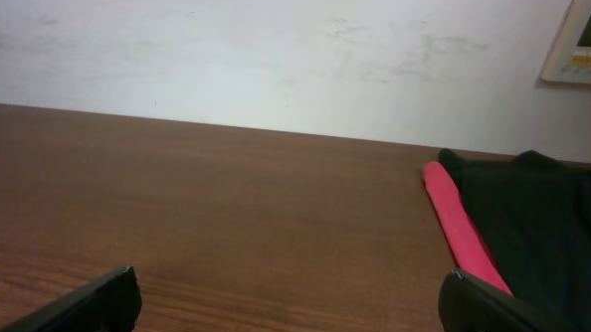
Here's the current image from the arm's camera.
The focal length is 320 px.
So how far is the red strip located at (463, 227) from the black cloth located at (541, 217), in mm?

99 mm.

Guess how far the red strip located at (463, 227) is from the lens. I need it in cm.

40.1 cm.

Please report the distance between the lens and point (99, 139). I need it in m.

0.557 m.

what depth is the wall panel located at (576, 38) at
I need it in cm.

49.8 cm.

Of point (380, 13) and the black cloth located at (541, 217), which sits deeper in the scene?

Point (380, 13).

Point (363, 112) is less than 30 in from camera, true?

Yes.

